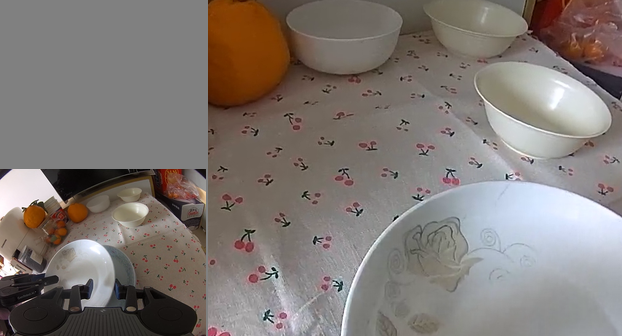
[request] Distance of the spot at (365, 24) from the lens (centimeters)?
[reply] 46.3cm or so.
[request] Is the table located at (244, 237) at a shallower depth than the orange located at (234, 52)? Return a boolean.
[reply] True
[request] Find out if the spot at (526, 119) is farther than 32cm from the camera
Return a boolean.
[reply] True
